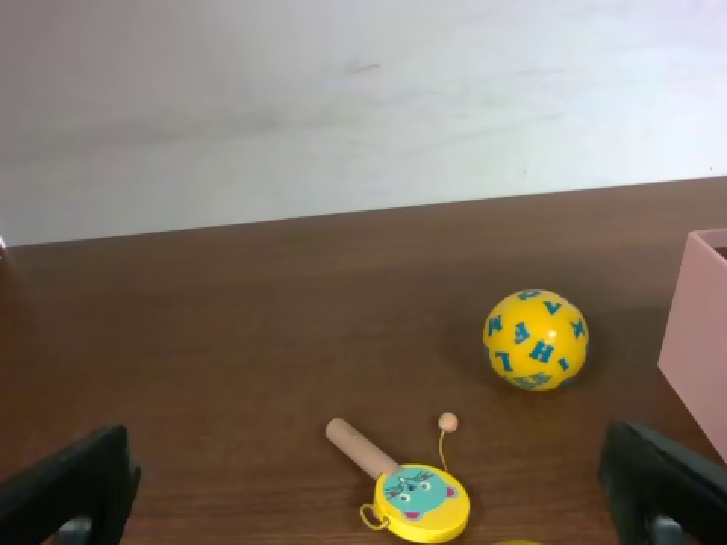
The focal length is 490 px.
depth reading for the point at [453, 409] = 33 cm
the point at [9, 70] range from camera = 59 cm
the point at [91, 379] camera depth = 42 cm
